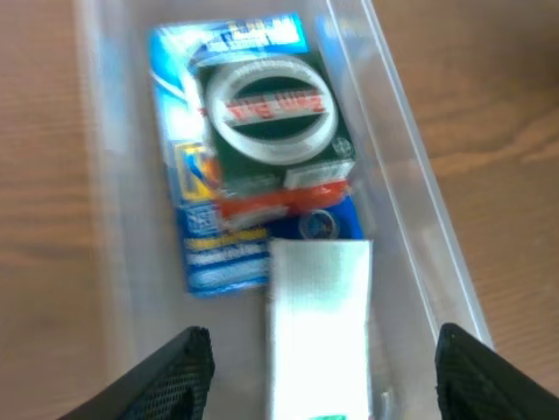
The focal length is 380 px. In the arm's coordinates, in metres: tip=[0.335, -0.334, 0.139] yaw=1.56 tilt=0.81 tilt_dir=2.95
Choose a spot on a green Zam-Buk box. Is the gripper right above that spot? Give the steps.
Green Zam-Buk box: pixel (282, 145)
Where the gripper would land: (275, 344)
Error right in the image ≈ -0.005 m
Error up in the image ≈ 0.083 m
Image right, in the arm's axes = (cos(yaw), sin(yaw)) = (cos(1.56), sin(1.56)) = (0.011, 1.000)
Image up, in the arm's axes = (-sin(yaw), cos(yaw)) = (-1.000, 0.011)
Move = error right · image right + error up · image up = -0.005 · (0.011, 1.000) + 0.083 · (-1.000, 0.011) = (-0.083, -0.004) m
Goal = tip + move = (0.335, -0.334) + (-0.083, -0.004) = (0.252, -0.338) m
Distance to move = √((-0.083)² + (-0.004)²) = 0.083 m
Lined up (within 0.02 m)? 0.083 ≥ 0.02, so no
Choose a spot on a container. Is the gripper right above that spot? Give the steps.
Container: pixel (422, 286)
Where the gripper would land: (275, 344)
Error right in the image ≈ 0.102 m
Error up in the image ≈ 0.037 m
Image right, in the arm's axes = (cos(yaw), sin(yaw)) = (cos(1.56), sin(1.56)) = (0.011, 1.000)
Image up, in the arm's axes = (-sin(yaw), cos(yaw)) = (-1.000, 0.011)
Move = error right · image right + error up · image up = 0.102 · (0.011, 1.000) + 0.037 · (-1.000, 0.011) = (-0.036, 0.102) m
Goal = tip + move = (0.335, -0.334) + (-0.036, 0.102) = (0.299, -0.232) m
Distance to move = √((-0.036)² + 0.102²) = 0.108 m
Lined up (within 0.02 m)? 0.108 ≥ 0.02, so no
